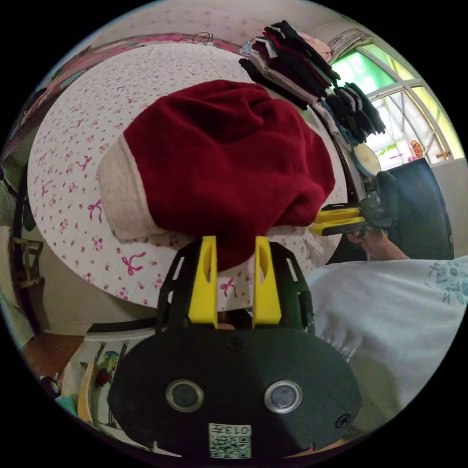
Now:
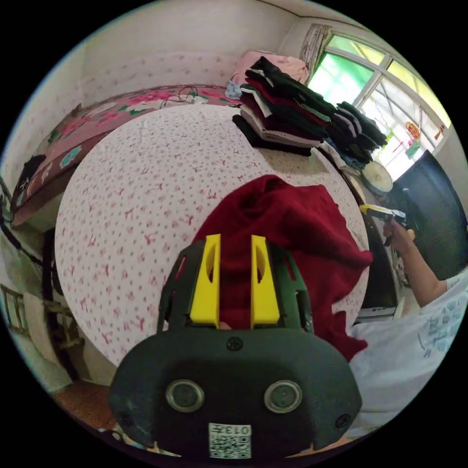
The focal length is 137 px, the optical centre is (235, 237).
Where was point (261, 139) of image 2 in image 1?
[262, 75]
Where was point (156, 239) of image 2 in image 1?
[138, 101]
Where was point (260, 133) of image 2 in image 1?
[262, 71]
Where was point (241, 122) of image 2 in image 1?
[247, 63]
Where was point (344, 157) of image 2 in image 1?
[339, 125]
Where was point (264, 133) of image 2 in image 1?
[266, 71]
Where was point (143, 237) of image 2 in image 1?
[126, 100]
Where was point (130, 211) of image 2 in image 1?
[122, 87]
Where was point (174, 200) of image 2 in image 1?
[165, 84]
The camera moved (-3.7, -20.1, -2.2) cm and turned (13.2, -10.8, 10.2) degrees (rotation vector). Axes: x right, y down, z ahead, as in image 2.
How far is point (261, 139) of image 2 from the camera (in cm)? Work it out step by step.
In image 1: (262, 75)
Lens distortion: too large to triangulate
Estimated depth ≈ 46.9 cm
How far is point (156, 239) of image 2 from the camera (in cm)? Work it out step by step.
In image 1: (138, 101)
Lens distortion: too large to triangulate
Estimated depth ≈ 26.5 cm
